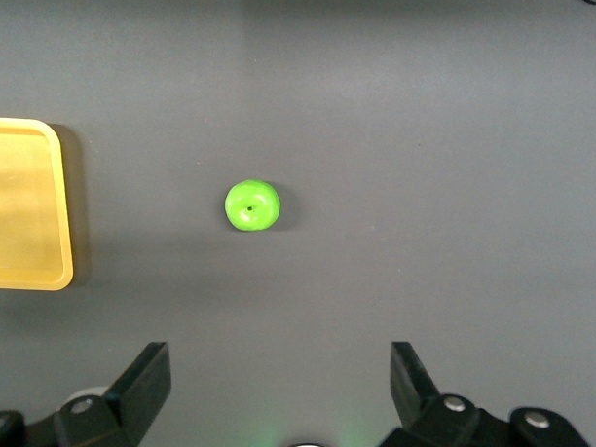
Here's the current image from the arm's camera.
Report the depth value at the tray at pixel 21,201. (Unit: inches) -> 23.3 inches.
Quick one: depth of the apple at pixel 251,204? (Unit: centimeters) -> 52.8 centimeters.
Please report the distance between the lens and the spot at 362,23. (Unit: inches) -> 20.9 inches.
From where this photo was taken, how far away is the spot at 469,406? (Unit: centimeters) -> 10.3 centimeters.
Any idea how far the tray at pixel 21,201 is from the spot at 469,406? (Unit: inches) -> 27.4 inches.
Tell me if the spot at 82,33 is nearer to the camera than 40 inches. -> Yep.
